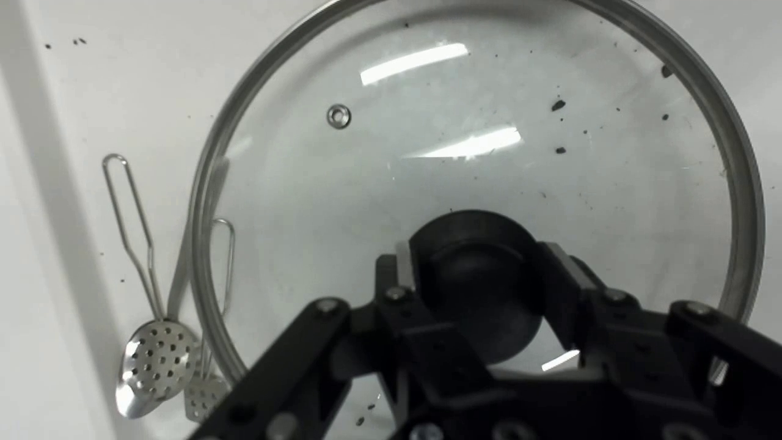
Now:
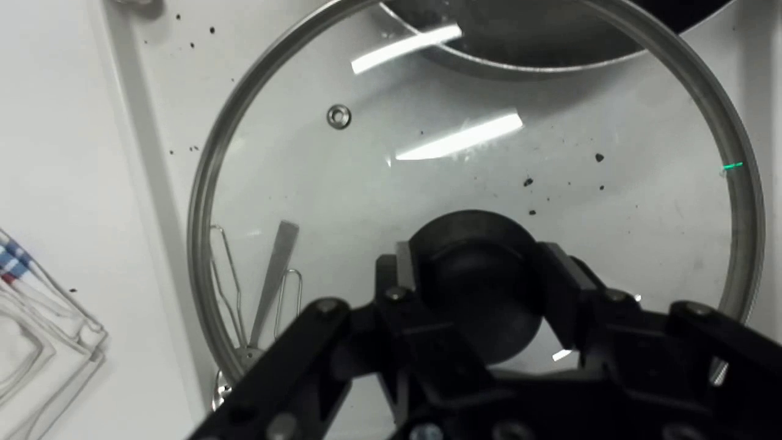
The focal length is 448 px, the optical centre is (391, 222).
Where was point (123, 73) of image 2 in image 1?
out of view
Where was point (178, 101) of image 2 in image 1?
out of view
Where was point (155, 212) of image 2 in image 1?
[25, 131]
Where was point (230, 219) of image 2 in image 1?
[135, 146]
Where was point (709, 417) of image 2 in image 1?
on the gripper
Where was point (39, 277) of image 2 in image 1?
out of view
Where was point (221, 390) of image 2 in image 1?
[128, 373]
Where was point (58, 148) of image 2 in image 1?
out of view
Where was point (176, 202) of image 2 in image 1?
[59, 119]
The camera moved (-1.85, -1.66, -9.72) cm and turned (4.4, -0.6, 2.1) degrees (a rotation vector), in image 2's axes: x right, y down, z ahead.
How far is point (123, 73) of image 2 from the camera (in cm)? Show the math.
Same point in image 1: out of view, so can't triangulate
Estimated depth ≈ 33.9 cm
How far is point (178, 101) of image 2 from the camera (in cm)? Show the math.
Same point in image 1: out of view, so can't triangulate
Estimated depth ≈ 35.3 cm
